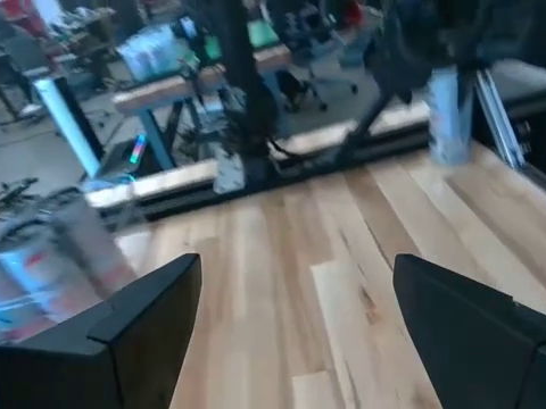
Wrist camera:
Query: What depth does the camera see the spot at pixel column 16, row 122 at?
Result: 4425 millimetres
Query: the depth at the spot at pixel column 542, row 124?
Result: 625 millimetres
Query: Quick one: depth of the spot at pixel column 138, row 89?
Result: 1647 millimetres
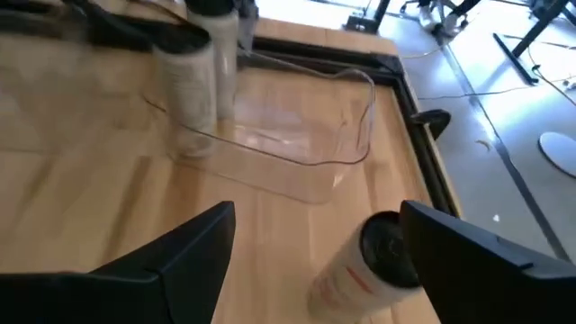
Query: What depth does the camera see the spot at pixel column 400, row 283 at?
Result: 185 millimetres
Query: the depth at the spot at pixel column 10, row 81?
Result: 419 millimetres
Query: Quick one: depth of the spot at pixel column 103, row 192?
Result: 346 millimetres
